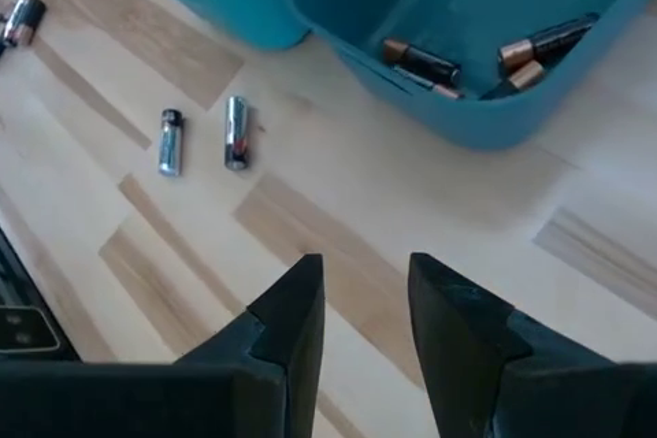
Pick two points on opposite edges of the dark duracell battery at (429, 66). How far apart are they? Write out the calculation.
True span: about 4.9 cm
Opposite edges: (384, 48), (460, 79)
Span in pixels = sqrt((460 - 384)^2 + (79 - 48)^2) = 82 px
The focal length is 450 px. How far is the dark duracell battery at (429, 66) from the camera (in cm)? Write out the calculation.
Distance from the camera = focal length * true span / span in pixels = 450 * 4.9 / 82 = 26.9 cm
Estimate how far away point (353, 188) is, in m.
0.262
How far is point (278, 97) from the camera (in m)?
0.304
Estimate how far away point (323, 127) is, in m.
0.283
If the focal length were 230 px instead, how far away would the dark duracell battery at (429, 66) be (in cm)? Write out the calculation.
Distance from the camera = focal length * true span / span in pixels = 230 * 4.9 / 82 = 13.7 cm
